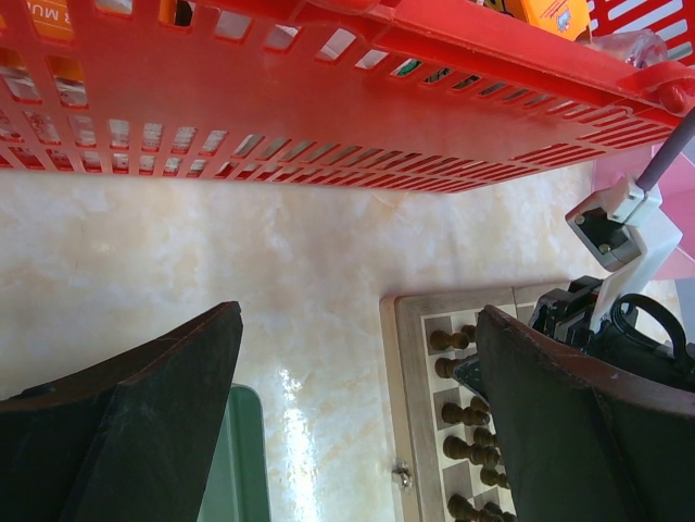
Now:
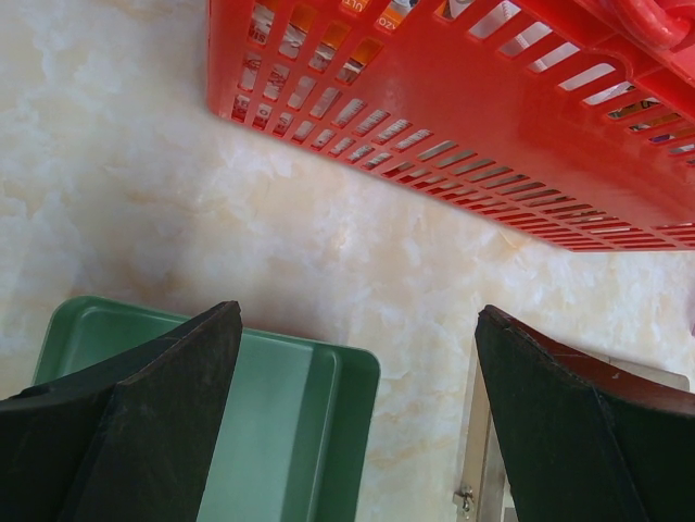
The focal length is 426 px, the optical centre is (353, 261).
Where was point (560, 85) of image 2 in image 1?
[318, 56]
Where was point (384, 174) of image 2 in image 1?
[218, 176]
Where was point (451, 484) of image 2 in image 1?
[386, 464]
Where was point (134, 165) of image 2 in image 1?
out of view
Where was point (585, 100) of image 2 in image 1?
[358, 65]
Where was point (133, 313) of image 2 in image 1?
out of view
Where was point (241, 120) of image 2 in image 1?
[9, 165]
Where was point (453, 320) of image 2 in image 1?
[345, 303]
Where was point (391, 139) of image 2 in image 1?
[191, 146]
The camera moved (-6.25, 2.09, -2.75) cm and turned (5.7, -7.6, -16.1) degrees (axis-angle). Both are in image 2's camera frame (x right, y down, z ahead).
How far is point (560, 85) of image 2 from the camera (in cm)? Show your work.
In image 1: (318, 56)
Lens distortion: small
Without the rotation = (318, 56) rotated by (-5.7, 7.6, 16.1) degrees = (425, 111)
Shift in x = 425 - 560 = -135 px
Pixels from centre = 425 - 353 = 72 px
Depth = (focal length · move right - pixels from centre · move ahead) / shift = (426 · (-6.25) - 72 · (-2.75)) / (-135) = (-2662.5 - (-198)) / (-135) = -2464.5 / (-135) = 18.3 cm
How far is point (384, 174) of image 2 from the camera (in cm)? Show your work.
In image 1: (218, 176)
Lens distortion: small
Without the rotation = (218, 176) rotated by (-5.7, 7.6, 16.1) degrees = (301, 196)
Shift in x = 301 - 384 = -83 px
Pixels from centre = 301 - 353 = -52 px
Depth = (focal length · move right - pixels from centre · move ahead) / shift = (426 · (-6.25) - (-52) · (-2.75)) / (-83) = (-2662.5 - 143) / (-83) = -2805.5 / (-83) = 33.8 cm
